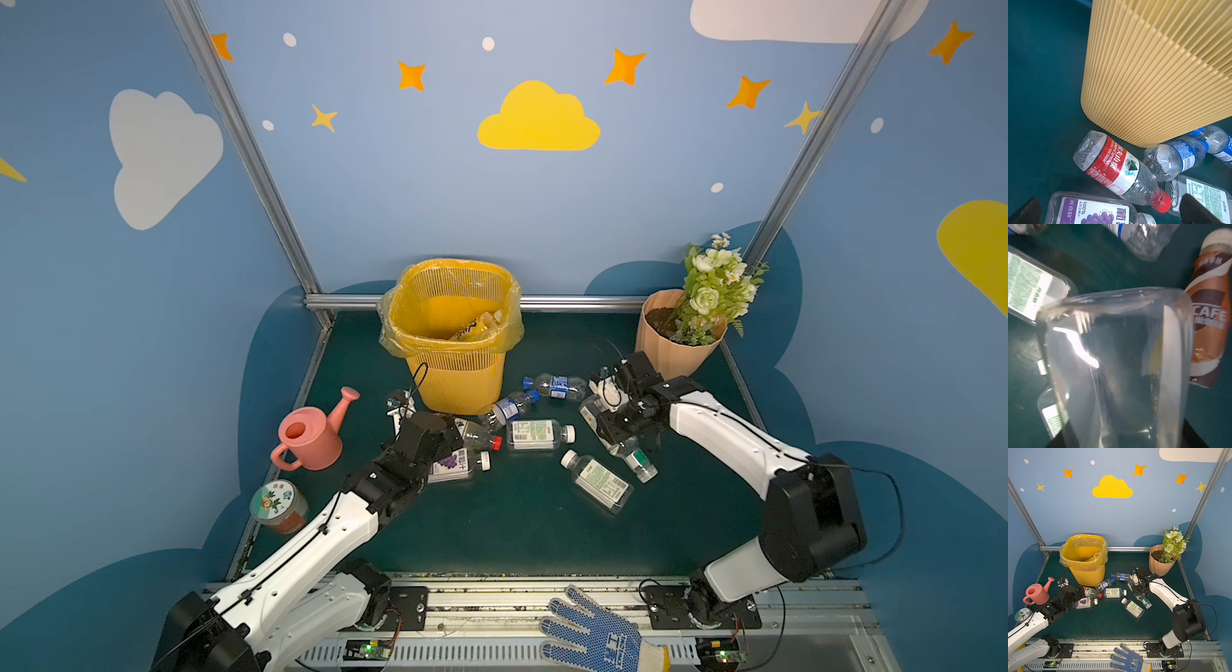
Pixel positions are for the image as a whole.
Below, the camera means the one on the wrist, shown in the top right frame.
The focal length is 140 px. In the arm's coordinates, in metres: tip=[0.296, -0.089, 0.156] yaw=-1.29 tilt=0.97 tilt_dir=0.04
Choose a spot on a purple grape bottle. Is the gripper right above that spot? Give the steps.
Purple grape bottle: at (1091, 213)
Going straight down, the gripper lands at: (1080, 201)
Error right in the picture ≈ 0.016 m
Error up in the picture ≈ -0.014 m
Picture right, in the arm's axes = (cos(yaw), sin(yaw)) = (cos(-1.29), sin(-1.29)) = (0.277, -0.961)
Picture up, in the arm's axes = (-sin(yaw), cos(yaw)) = (0.961, 0.277)
Move = error right · picture right + error up · picture up = 0.016 · (0.277, -0.961) + (-0.014) · (0.961, 0.277) = (-0.009, -0.019) m
New position = tip + move = (0.296, -0.089) + (-0.009, -0.019) = (0.287, -0.108) m
Length of the move = √((-0.009)² + (-0.019)²) = 0.021 m
Lined up (within 0.02 m)? 0.021 ≥ 0.02, so no
